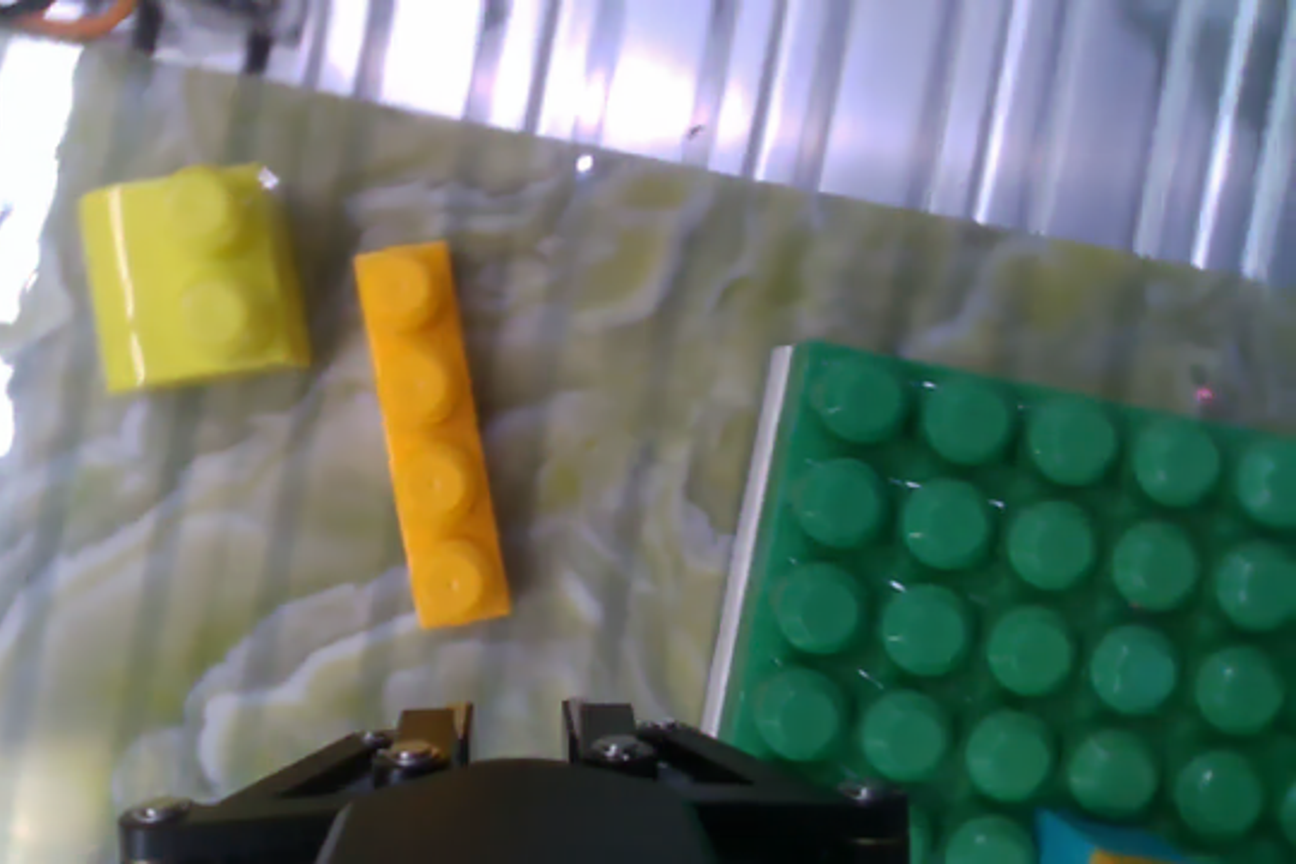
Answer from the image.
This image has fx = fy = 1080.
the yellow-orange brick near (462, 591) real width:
2.9 centimeters
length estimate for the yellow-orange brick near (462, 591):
12.3 centimeters
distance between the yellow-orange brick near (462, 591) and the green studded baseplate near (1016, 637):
16.7 centimeters
